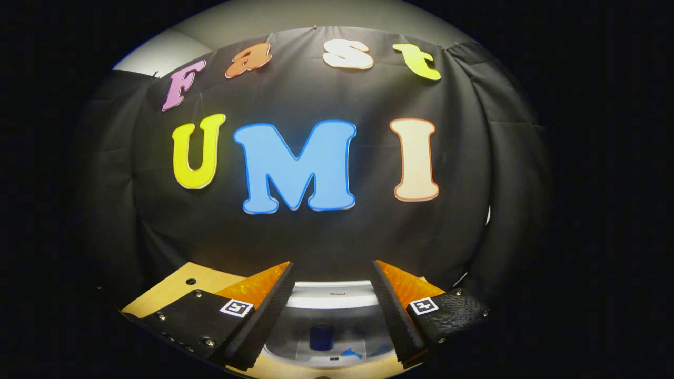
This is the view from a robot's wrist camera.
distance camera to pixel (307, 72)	41.2 centimetres.
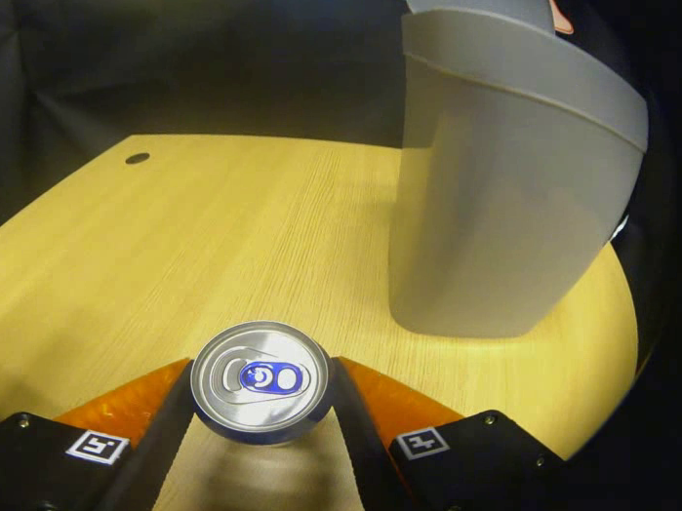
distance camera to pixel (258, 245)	35.6 centimetres.
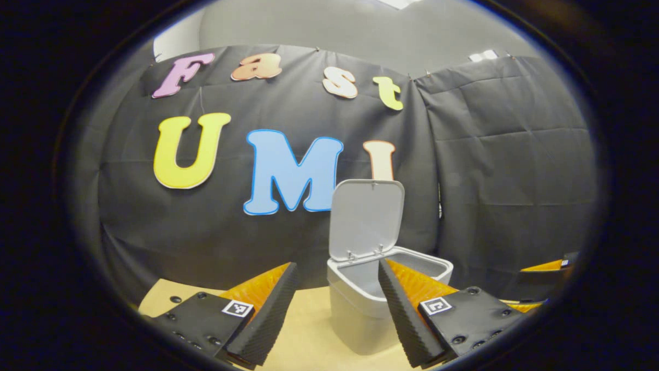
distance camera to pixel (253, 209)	57.5 centimetres.
